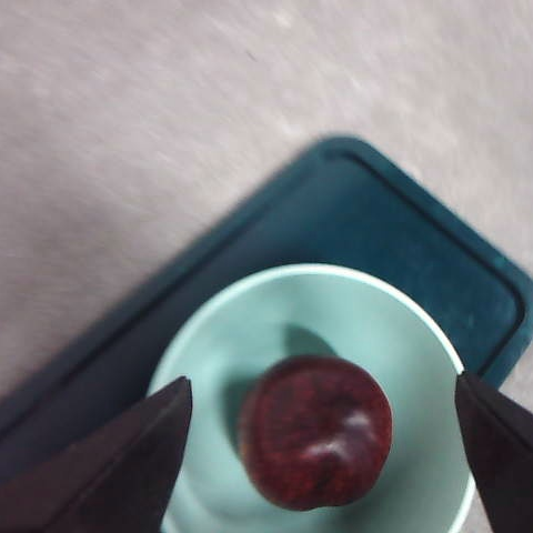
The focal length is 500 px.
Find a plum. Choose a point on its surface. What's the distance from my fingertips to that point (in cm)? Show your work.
Where the fingertips would meet: at (330, 388), depth ≈ 12.3 cm
Plum: at (314, 432), depth ≈ 18.5 cm
Forward = object depth − fingertip depth = 18.5 − 12.3 = 6.2 cm
Right of the fingertips ≈ -0.5 cm
Down from the fingertips ≈ 3.1 cm
Straight-line distance = √(forward² + right² + down²) = √(6.2² + (-0.5)² + 3.1²) = 6.9 cm
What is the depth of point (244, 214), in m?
0.273
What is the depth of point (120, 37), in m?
0.313
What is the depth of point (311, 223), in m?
0.278
